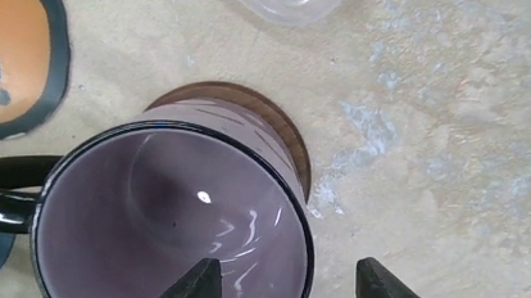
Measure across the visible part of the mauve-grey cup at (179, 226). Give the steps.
True size: about 8.4 cm
Endpoints: (44, 190), (313, 262)
Apparent size = sqrt((313 - 44)^2 + (262 - 190)^2) = 278 px
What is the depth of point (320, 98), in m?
0.233
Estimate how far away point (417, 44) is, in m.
0.223
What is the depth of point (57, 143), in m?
0.243
